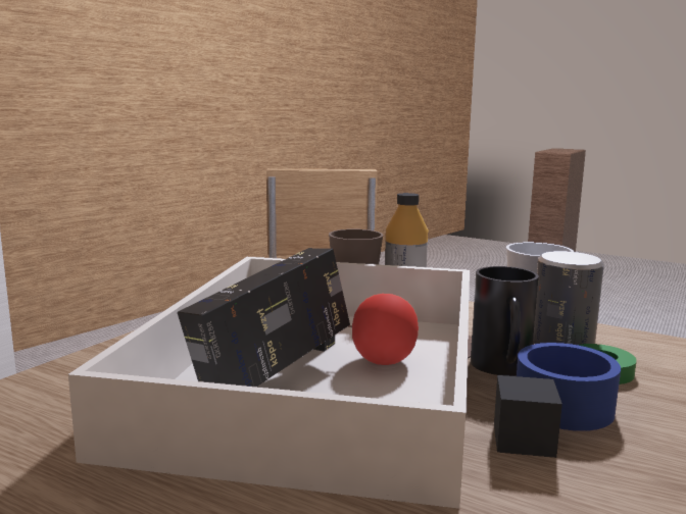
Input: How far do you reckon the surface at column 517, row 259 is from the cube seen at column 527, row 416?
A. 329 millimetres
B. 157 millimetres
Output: A. 329 millimetres
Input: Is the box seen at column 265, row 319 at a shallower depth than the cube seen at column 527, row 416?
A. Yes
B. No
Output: B. No
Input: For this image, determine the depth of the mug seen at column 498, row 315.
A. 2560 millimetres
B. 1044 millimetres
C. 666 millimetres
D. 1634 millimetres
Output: C. 666 millimetres
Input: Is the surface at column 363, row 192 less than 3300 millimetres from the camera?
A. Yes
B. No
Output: A. Yes
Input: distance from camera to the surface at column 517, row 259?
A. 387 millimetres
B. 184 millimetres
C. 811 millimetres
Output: C. 811 millimetres
